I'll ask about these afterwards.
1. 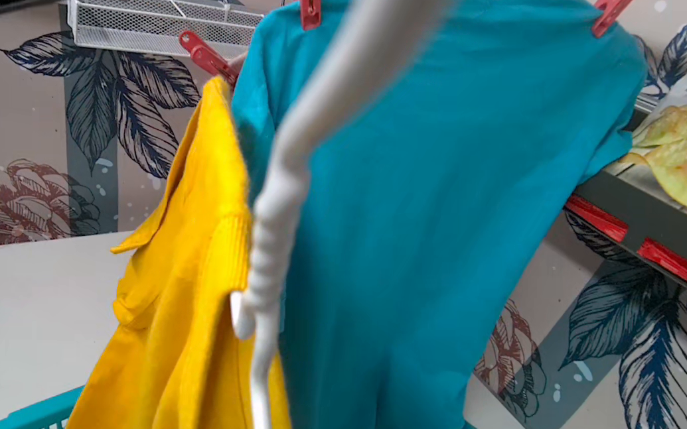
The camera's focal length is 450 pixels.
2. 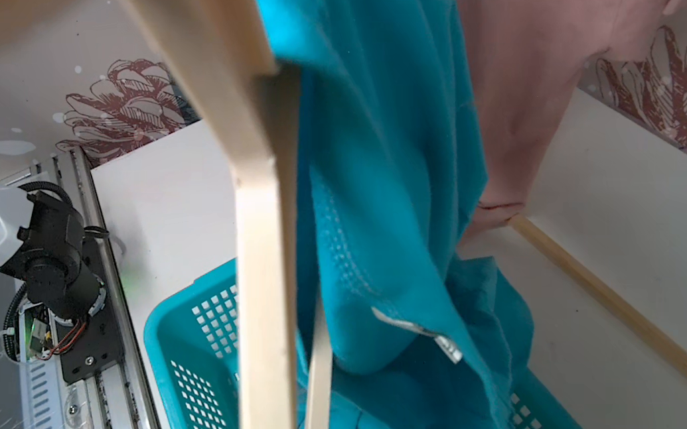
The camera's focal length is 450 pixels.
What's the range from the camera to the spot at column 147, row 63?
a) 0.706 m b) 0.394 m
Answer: a) 0.706 m
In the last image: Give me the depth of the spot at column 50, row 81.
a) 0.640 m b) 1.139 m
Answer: a) 0.640 m
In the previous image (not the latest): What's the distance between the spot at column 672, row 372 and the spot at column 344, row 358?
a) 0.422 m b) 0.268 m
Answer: a) 0.422 m
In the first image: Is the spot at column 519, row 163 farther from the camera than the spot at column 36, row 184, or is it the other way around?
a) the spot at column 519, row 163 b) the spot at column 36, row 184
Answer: b) the spot at column 36, row 184
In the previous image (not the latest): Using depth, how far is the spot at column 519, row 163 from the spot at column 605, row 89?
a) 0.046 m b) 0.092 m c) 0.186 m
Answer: b) 0.092 m
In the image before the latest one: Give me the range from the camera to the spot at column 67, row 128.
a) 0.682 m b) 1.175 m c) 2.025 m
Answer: a) 0.682 m
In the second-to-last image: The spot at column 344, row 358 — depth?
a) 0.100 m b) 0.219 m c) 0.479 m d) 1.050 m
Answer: c) 0.479 m
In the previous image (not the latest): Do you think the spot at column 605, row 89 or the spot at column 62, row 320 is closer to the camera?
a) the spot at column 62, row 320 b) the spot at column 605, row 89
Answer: b) the spot at column 605, row 89
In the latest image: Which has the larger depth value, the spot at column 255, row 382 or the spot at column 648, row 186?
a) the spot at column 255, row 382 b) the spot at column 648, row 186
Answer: b) the spot at column 648, row 186
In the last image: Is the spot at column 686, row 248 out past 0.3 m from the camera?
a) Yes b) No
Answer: a) Yes
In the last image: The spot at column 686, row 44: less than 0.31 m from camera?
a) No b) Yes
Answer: a) No
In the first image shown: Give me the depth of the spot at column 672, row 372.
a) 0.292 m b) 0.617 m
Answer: b) 0.617 m
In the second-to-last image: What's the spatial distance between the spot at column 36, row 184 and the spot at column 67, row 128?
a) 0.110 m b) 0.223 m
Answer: a) 0.110 m
